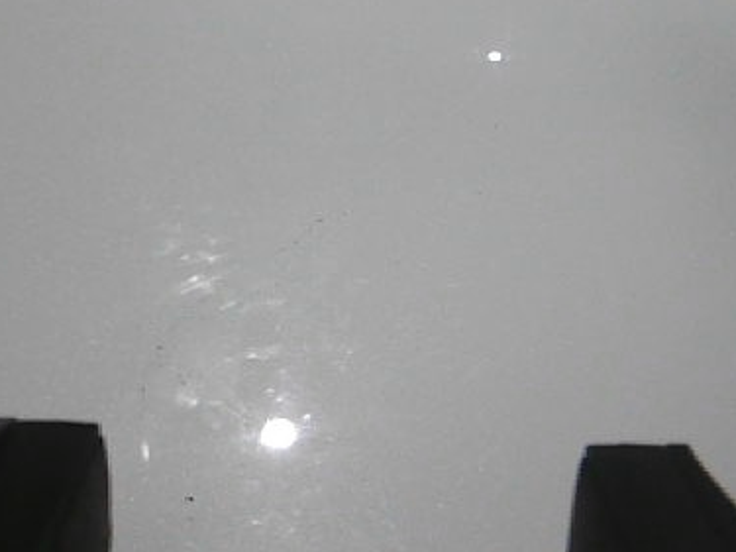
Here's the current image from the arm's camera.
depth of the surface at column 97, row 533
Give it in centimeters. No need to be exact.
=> 10 centimeters
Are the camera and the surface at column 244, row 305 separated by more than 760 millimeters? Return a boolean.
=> false
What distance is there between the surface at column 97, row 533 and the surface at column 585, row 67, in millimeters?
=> 479 millimeters
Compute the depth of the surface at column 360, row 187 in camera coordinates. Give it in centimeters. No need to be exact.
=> 47 centimeters
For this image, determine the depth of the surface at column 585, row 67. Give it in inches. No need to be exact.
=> 21 inches
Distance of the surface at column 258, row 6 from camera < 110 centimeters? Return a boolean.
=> true
